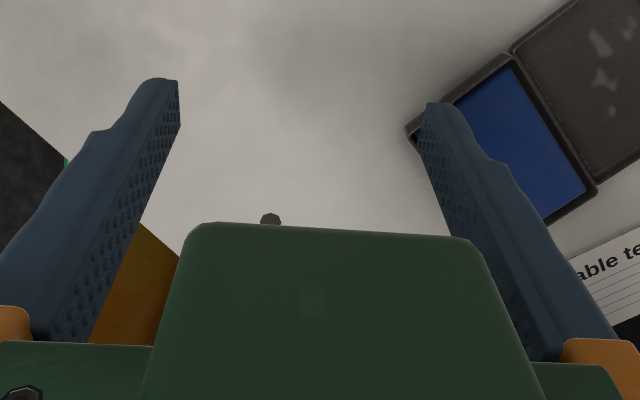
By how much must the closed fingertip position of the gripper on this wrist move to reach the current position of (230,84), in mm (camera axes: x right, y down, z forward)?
(-46, -37, 117)

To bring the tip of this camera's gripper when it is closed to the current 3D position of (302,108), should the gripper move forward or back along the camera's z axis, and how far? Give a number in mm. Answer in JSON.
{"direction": "forward", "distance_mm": 125}

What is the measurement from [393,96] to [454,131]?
149 mm

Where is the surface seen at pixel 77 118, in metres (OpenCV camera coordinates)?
(-0.141, -0.047, 0.288)

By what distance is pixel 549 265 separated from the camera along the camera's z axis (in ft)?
0.33

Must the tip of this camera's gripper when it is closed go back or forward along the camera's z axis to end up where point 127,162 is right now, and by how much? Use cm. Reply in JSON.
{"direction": "back", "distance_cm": 5.0}

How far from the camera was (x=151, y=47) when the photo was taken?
272 mm

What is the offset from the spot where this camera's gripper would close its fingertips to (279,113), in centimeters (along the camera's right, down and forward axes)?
(-1.8, -2.2, 12.6)

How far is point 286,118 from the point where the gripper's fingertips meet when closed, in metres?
0.13

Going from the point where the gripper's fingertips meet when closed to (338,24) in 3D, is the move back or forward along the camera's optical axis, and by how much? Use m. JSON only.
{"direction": "forward", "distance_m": 0.105}

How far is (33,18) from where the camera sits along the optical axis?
0.26 metres

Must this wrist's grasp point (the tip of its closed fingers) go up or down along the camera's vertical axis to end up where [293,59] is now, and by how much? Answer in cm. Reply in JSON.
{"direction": "up", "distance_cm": 5.0}

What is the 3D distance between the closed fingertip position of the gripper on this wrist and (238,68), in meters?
0.13

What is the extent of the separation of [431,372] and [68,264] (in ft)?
0.24

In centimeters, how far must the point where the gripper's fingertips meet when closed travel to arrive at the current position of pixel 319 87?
12.5

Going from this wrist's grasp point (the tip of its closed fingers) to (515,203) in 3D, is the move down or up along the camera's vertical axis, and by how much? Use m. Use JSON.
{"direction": "down", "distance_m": 0.030}

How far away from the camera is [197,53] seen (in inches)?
10.81

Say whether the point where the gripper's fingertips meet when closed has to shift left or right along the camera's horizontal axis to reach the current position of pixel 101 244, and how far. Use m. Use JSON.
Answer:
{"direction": "left", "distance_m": 0.037}

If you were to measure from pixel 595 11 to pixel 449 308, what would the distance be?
0.951 feet

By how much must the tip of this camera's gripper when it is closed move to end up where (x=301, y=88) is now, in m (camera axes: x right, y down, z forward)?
(-0.005, -0.036, 0.120)
